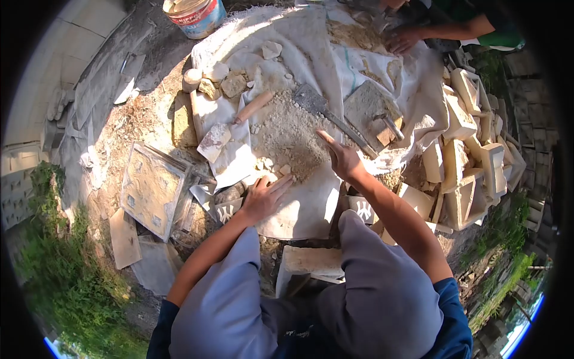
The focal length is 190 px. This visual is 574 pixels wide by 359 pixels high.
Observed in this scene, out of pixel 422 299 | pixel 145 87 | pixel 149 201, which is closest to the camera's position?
pixel 422 299

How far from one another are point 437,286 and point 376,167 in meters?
0.42

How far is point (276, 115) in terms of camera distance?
1.735ft

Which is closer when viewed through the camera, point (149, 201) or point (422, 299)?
point (422, 299)

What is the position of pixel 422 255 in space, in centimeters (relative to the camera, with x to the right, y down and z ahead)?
(27.7, 13.9, 26.9)

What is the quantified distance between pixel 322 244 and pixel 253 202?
279 mm

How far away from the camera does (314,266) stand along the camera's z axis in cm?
46.7

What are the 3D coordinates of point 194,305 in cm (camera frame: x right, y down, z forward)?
(-10.8, 14.6, 17.0)

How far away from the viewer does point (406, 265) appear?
17.3 centimetres

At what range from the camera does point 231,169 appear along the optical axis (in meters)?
0.54

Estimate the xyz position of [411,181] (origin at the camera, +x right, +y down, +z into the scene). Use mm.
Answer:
(482, -16, 573)

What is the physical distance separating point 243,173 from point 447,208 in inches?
32.01

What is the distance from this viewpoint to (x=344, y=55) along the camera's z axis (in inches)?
18.01

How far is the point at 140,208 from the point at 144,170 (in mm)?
119

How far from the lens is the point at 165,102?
0.51 m

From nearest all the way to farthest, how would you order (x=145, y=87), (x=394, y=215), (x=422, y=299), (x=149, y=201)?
(x=422, y=299)
(x=394, y=215)
(x=149, y=201)
(x=145, y=87)

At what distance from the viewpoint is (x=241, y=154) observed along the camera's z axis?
21.10 inches

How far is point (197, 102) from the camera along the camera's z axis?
501mm

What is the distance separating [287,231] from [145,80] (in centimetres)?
80.3

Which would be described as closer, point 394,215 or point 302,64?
point 394,215

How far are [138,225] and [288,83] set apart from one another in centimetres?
79.9

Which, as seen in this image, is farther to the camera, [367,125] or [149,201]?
[367,125]

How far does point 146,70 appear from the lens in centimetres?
48.6
